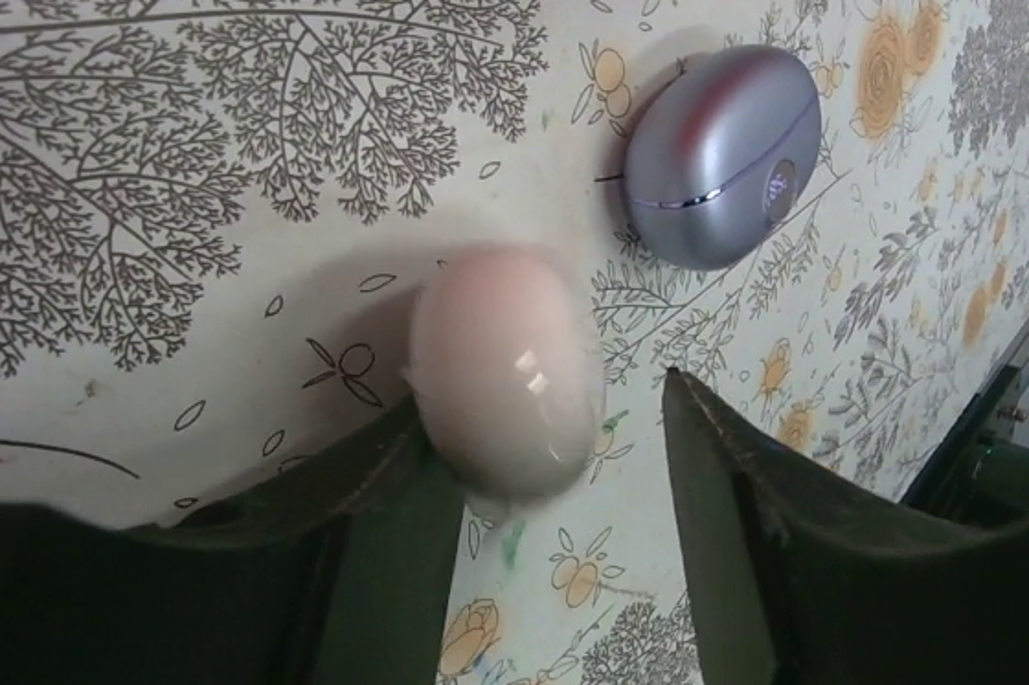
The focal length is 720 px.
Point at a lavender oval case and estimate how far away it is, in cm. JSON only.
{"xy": [721, 160], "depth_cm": 16.0}
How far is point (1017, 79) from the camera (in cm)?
39.6
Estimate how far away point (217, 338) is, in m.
0.115
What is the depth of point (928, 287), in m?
0.357
